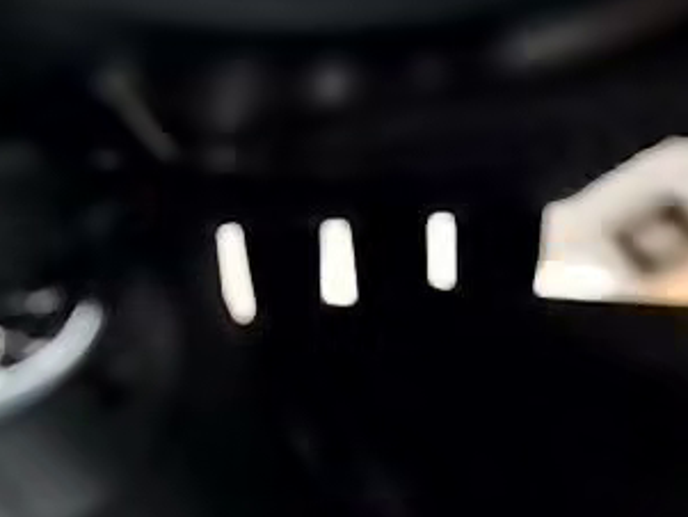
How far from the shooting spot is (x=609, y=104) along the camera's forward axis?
0.070m

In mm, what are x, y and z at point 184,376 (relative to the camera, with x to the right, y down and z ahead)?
(-16, 12, 69)

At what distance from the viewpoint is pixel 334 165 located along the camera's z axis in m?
0.076

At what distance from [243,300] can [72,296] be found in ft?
0.139

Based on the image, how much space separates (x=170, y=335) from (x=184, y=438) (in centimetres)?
1.0

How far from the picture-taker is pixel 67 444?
2.46 inches

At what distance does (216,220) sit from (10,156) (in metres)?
0.022

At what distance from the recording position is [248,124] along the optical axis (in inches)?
2.72

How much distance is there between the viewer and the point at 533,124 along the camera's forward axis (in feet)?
0.234

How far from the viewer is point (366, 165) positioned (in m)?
0.076

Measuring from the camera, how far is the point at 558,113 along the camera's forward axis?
0.070 meters

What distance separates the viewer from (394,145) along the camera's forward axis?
72 mm

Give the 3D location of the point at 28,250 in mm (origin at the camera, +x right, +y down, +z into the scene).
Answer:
(-30, -1, 69)

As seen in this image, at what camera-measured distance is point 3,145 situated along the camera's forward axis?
0.216 ft

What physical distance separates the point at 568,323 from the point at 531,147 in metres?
0.045

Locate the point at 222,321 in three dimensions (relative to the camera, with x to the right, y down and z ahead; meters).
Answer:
(-0.013, 0.007, 0.075)
